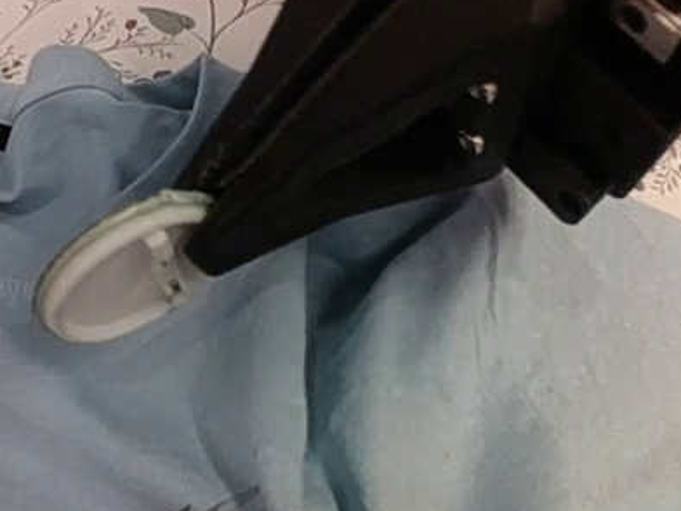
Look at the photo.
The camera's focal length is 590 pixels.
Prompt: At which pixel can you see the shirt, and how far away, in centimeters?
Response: (278,437), 13.0 cm

